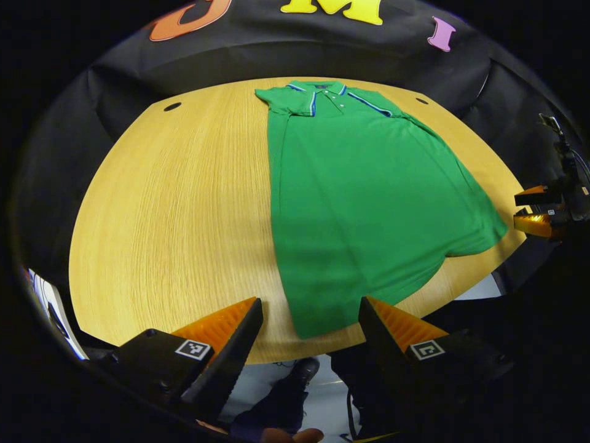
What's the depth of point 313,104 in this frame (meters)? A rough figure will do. approx. 0.35 m
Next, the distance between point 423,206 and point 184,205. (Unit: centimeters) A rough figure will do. approx. 31 cm
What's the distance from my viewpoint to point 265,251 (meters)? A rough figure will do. approx. 0.20 m
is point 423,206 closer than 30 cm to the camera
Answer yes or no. yes
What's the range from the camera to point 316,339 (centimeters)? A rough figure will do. approx. 15 cm
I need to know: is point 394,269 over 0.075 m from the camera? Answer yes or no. yes
